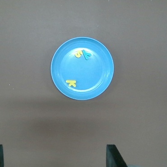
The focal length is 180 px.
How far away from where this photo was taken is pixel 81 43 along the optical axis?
550mm

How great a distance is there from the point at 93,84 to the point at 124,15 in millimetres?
241

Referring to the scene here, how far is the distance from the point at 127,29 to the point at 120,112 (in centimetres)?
27.2

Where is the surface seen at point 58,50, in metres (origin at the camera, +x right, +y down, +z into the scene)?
(-0.078, -0.103, 0.535)

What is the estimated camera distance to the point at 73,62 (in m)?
0.562

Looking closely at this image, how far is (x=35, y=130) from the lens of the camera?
58.2 centimetres

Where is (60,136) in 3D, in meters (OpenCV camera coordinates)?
(-0.080, 0.180, 0.594)

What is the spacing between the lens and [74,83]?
22.40 inches

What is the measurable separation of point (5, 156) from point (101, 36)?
0.522m

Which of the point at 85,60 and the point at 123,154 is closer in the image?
the point at 85,60

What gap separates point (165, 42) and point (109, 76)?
0.705 feet

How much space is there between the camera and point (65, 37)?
0.554 metres

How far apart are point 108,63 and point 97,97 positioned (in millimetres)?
116

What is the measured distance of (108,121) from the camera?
0.607 metres

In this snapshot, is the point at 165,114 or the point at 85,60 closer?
the point at 85,60

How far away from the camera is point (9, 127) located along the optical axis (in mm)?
570

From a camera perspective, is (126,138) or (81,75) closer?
(81,75)

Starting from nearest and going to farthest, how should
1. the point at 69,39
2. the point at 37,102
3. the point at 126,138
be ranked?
the point at 69,39 → the point at 37,102 → the point at 126,138

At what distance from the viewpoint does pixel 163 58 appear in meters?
0.600

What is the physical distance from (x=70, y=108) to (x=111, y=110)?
0.461 feet

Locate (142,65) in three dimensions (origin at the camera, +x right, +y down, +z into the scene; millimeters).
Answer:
(194, -59, 595)

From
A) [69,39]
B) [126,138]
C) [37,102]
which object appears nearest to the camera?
[69,39]

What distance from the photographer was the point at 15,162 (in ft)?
1.931
